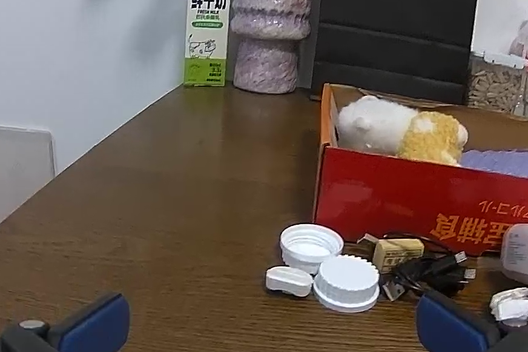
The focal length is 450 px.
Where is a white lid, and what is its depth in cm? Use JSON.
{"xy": [346, 283], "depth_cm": 25.9}
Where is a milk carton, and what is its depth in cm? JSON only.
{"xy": [208, 16], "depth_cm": 71.7}
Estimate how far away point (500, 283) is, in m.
0.29
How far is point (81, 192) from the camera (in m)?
0.37
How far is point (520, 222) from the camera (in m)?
0.30
